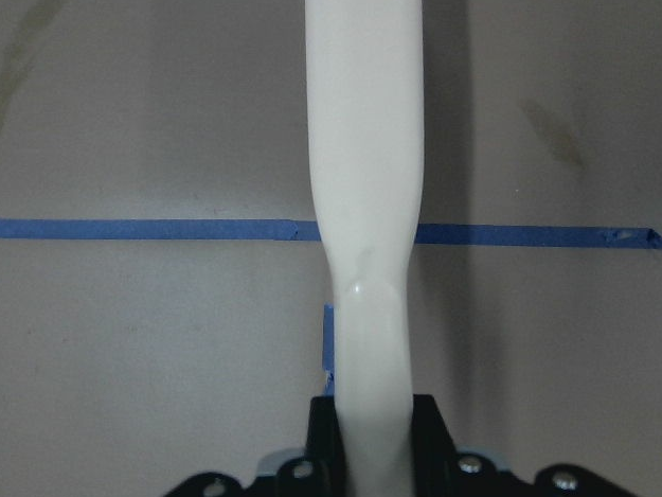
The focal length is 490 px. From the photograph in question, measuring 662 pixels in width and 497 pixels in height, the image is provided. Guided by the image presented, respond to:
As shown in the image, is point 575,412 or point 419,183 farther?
point 575,412

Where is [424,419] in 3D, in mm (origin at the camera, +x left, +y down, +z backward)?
(-26, 48, -140)

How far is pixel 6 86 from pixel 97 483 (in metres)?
0.208

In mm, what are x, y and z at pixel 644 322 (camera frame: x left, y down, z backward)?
(-152, 36, -238)

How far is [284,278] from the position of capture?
244 mm

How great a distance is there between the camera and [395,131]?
0.475 feet

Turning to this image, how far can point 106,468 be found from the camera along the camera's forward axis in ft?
0.837

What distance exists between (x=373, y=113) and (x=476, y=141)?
11.0cm

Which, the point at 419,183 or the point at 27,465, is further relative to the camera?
the point at 27,465

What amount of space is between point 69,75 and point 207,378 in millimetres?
165

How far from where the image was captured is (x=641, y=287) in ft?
0.777

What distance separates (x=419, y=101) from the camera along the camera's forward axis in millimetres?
149

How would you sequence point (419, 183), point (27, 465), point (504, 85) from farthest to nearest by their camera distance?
point (27, 465) → point (504, 85) → point (419, 183)

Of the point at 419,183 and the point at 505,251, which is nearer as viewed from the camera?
the point at 419,183

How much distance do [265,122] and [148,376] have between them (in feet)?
0.462

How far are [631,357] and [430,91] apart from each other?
6.38 inches

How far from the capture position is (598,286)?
0.778ft

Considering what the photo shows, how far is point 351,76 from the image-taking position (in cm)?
14.3

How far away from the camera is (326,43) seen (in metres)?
0.146

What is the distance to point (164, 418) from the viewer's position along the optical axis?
0.252 metres

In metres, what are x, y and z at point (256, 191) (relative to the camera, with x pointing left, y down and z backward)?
(0.036, -0.028, -0.243)

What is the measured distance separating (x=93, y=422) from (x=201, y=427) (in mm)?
57

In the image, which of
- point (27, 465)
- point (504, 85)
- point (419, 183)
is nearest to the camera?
point (419, 183)
